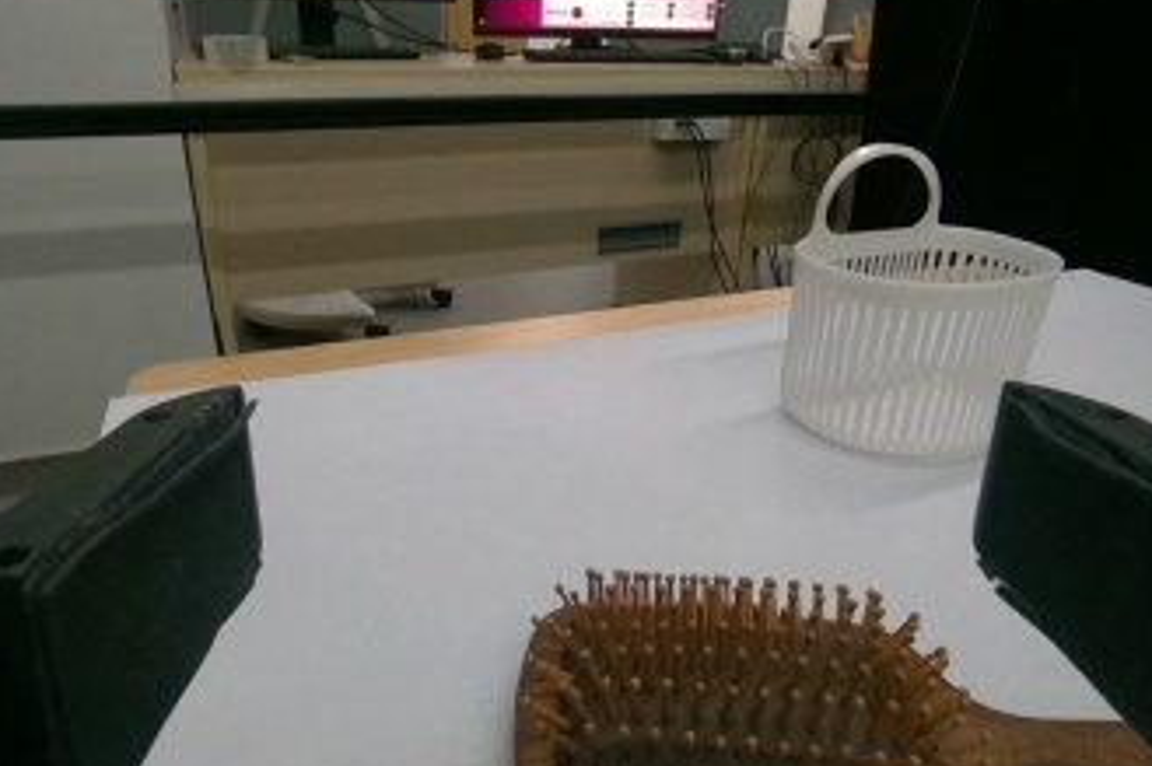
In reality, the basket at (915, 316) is 124 millimeters wide.
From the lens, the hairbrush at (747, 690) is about 225 millimeters away.
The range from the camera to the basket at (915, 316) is 344 millimeters.
